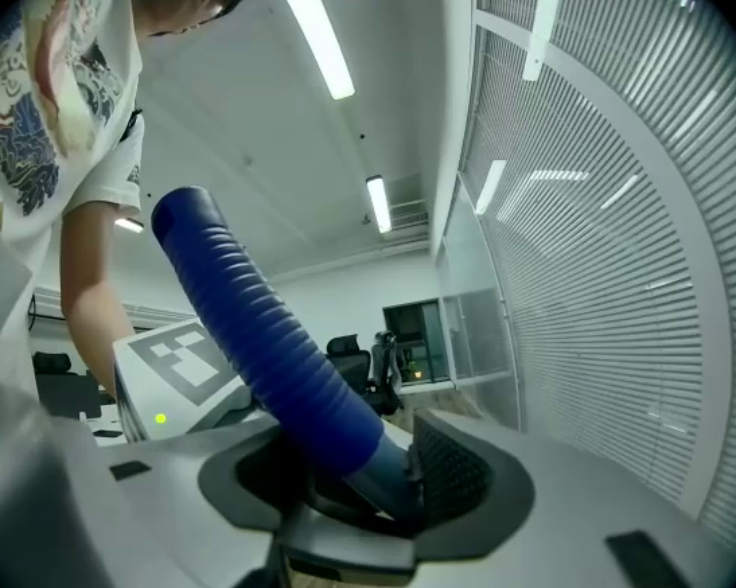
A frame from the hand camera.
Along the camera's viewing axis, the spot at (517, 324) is 46 in out.
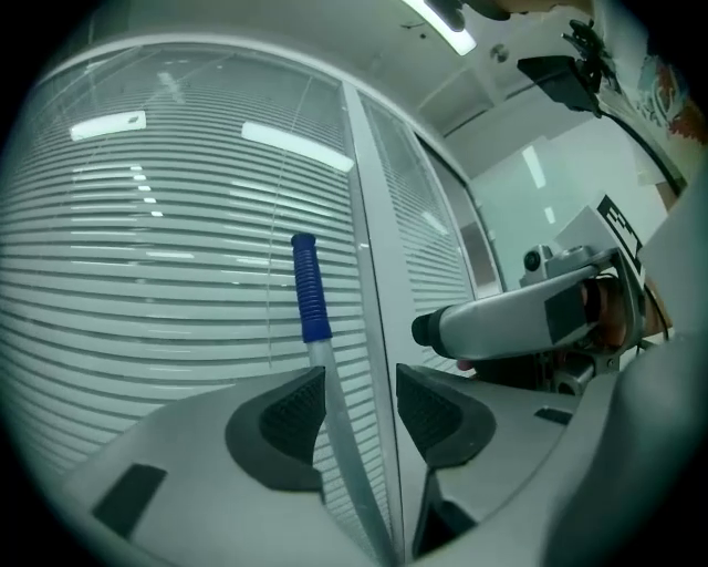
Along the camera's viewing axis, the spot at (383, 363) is 10 in out.
